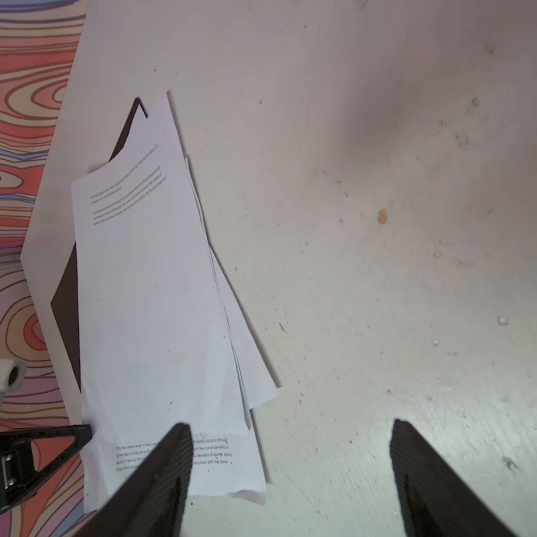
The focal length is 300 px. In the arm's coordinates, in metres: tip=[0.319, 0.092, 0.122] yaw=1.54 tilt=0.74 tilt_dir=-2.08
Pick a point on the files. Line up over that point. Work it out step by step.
Files: at (152, 303)
Spot straight below the gripper: (400, 334)
Error right in the image ≈ -0.282 m
Error up in the image ≈ -0.027 m, after correcting for the viewing angle (in raw pixels, the point is above the landing spot)
Image right, in the arm's axes = (cos(yaw), sin(yaw)) = (cos(1.54), sin(1.54)) = (0.031, 1.000)
Image up, in the arm's axes = (-sin(yaw), cos(yaw)) = (-1.000, 0.031)
Move = error right · image right + error up · image up = -0.282 · (0.031, 1.000) + (-0.027) · (-1.000, 0.031) = (0.018, -0.283) m
Goal = tip + move = (0.319, 0.092) + (0.018, -0.283) = (0.337, -0.191) m
Length of the move = √(0.018² + (-0.283)²) = 0.284 m
Already lined up (within 0.02 m)? 0.284 ≥ 0.02, so no
